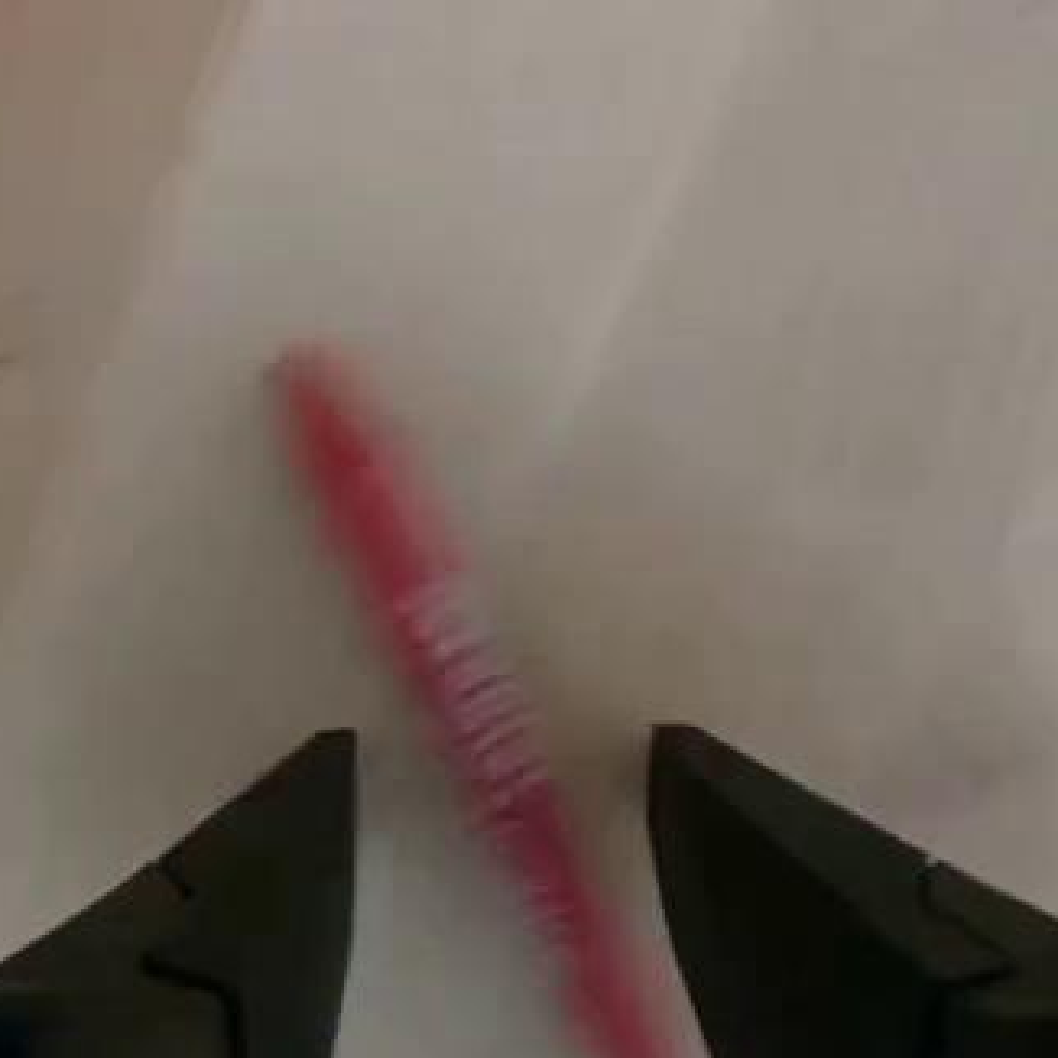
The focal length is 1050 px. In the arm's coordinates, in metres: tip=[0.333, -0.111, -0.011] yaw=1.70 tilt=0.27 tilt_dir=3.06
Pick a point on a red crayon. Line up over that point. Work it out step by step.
Red crayon: at (387, 533)
Where the gripper would land: (498, 767)
Error right in the image: about -0.011 m
Error up in the image: about 0.025 m
Image right, in the arm's axes = (cos(yaw), sin(yaw)) = (cos(1.70), sin(1.70)) = (-0.129, 0.992)
Image up, in the arm's axes = (-sin(yaw), cos(yaw)) = (-0.992, -0.129)
Move = error right * image right + error up * image up = -0.011 * (-0.129, 0.992) + 0.025 * (-0.992, -0.129) = (-0.023, -0.014) m
Goal = tip + move = (0.333, -0.111) + (-0.023, -0.014) = (0.310, -0.125) m
Length of the move = sqrt((-0.023)^2 + (-0.014)^2) = 0.027 m
Lined up before moving (within 0.02 m)? 0.027 >= 0.02, so no
